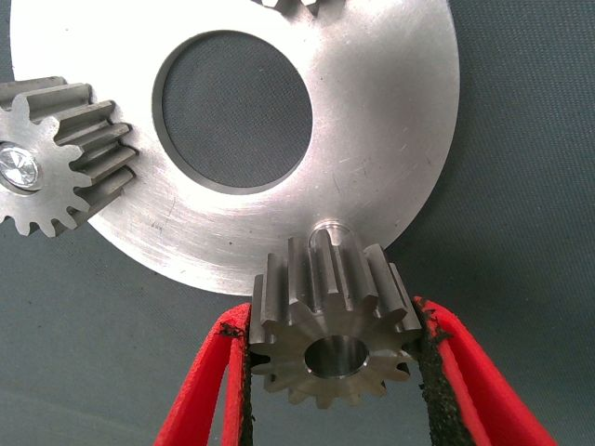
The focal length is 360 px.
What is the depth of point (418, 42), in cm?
9.9
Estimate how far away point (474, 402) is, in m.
0.07
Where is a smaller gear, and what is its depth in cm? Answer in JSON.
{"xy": [332, 334], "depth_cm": 8.2}
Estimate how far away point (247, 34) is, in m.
0.10
